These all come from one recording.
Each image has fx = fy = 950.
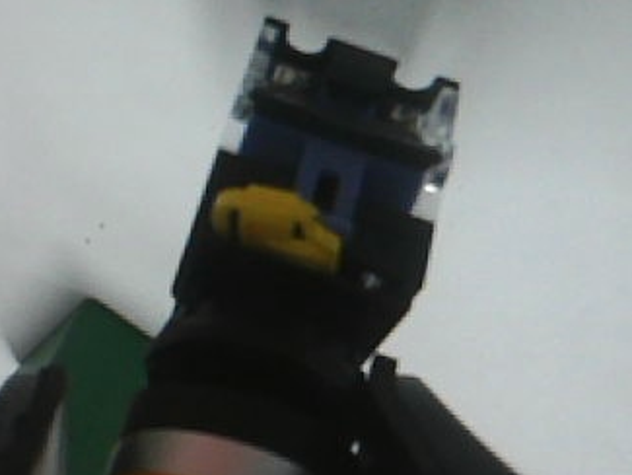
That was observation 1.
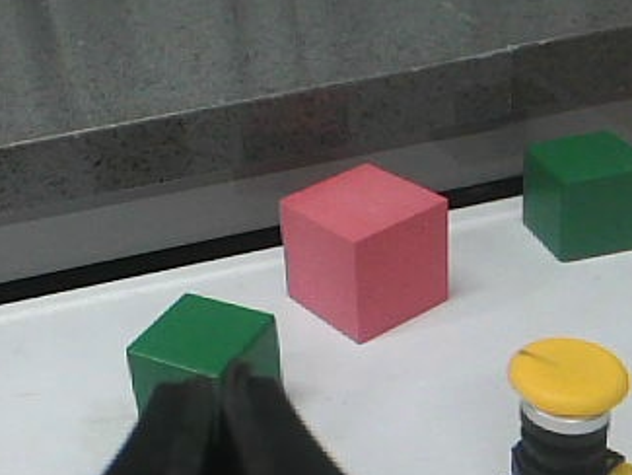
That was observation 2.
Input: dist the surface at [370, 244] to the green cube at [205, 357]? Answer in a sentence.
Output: The surface at [370, 244] and the green cube at [205, 357] sit about 10.4 centimeters from each other.
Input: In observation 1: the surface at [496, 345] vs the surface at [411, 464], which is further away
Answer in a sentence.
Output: Of the surface at [496, 345] and the surface at [411, 464], the more distant from the viewpoint is the surface at [496, 345].
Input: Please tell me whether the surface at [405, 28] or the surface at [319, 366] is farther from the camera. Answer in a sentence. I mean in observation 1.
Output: Of the two, the surface at [405, 28] and the surface at [319, 366], the farther is the surface at [405, 28].
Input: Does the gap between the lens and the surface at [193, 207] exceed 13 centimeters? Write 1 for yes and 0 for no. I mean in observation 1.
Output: 1
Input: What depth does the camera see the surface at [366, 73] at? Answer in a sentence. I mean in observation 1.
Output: In camera coordinates, the surface at [366, 73] has a depth of 12.6 centimeters.
